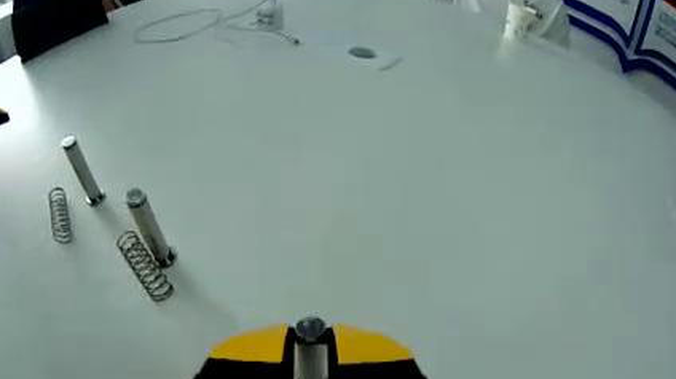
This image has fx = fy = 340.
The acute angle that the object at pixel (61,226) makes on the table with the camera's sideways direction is 48°.
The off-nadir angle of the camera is 45°.
